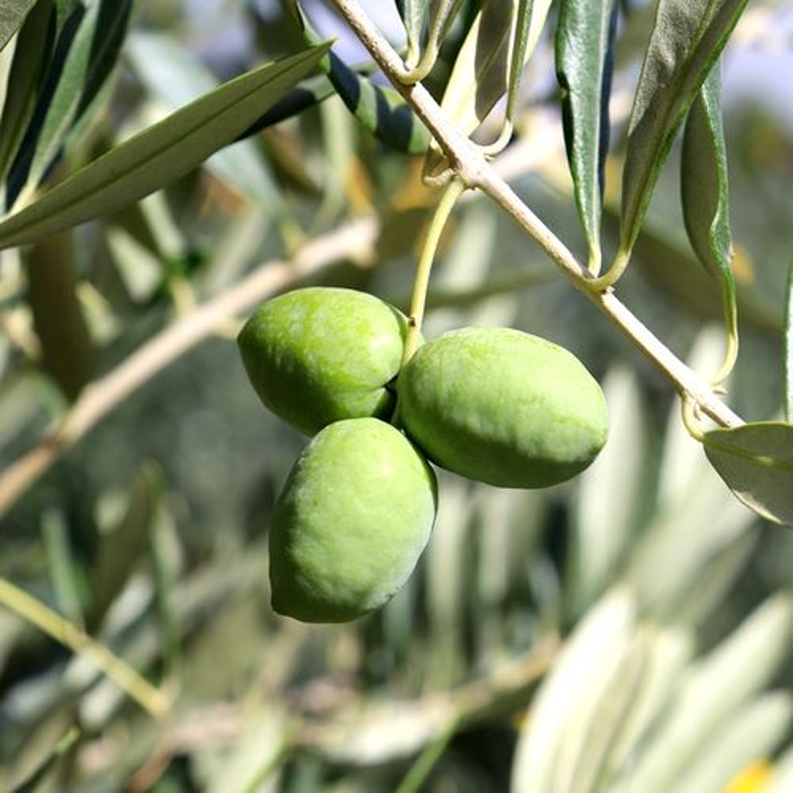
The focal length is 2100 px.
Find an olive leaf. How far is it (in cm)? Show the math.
Position in the image: (709, 200)
Opposite edges: (716, 64), (725, 375)
Span in the image = √((725 - 716)² + (375 - 64)²) = 311 px
Actual span ≈ 3.7 cm
Distance = focal length · actual span / span in the image = 2100 · 3.7 / 311 = 25.0 cm
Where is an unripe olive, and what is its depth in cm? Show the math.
Position in the image: (503, 408)
Opposite edges: (400, 381), (606, 433)
Span in the image = √((606 - 400)² + (433 - 381)²) = 212 px
Actual span ≈ 2.2 cm
Distance = focal length · actual span / span in the image = 2100 · 2.2 / 212 = 21.8 cm
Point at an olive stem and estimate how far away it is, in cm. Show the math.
Position in the image: (427, 267)
Opposite edges: (400, 367), (452, 180)
Span in the image = √((452 - 400)² + (367 - 180)²) = 194 px
Actual span ≈ 2.1 cm
Distance = focal length · actual span / span in the image = 2100 · 2.1 / 194 = 22.7 cm
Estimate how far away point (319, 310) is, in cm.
23.2
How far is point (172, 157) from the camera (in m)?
0.235
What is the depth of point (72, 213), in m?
0.237
